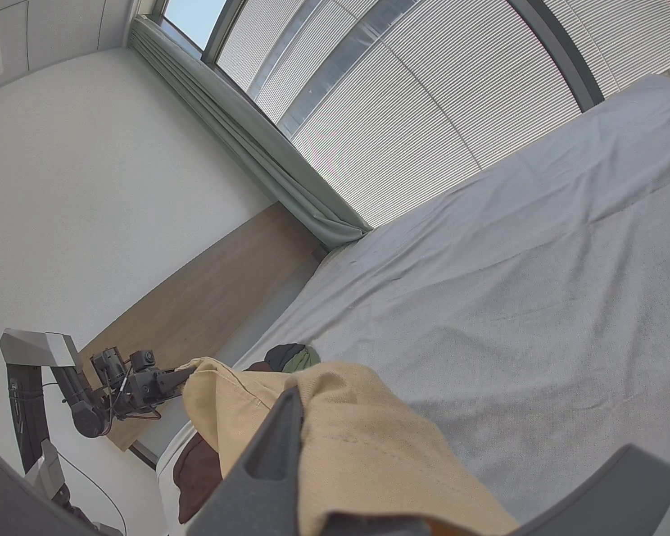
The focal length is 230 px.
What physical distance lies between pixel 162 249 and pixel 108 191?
1.438ft

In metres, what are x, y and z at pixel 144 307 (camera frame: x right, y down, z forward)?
(-0.778, 0.169, 0.765)

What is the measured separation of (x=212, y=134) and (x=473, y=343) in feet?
5.85

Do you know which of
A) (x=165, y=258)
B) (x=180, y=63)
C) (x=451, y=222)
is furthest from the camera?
(x=180, y=63)

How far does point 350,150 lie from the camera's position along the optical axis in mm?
1194

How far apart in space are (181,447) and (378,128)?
156.4cm

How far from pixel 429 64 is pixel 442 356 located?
3.857ft

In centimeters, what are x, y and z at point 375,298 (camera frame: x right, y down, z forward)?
(11.2, 8.3, 64.4)

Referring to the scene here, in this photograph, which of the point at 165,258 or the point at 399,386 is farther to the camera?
the point at 165,258

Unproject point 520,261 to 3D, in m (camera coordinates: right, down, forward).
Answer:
(0.339, -0.010, 0.369)

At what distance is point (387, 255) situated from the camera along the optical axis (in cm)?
84.9

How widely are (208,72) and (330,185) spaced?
1.08 metres

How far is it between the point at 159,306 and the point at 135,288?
0.14 metres

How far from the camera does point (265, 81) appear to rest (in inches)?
44.73

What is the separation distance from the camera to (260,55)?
104.3 centimetres

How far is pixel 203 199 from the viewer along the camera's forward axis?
45.69 inches

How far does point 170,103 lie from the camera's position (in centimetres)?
117.3

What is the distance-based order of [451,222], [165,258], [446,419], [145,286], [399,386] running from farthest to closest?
1. [165,258]
2. [145,286]
3. [451,222]
4. [399,386]
5. [446,419]

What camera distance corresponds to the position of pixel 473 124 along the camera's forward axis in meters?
0.89

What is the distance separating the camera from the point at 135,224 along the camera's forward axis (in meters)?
0.86

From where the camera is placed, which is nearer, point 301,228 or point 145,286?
point 145,286

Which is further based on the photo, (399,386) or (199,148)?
(199,148)

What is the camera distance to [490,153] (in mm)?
926
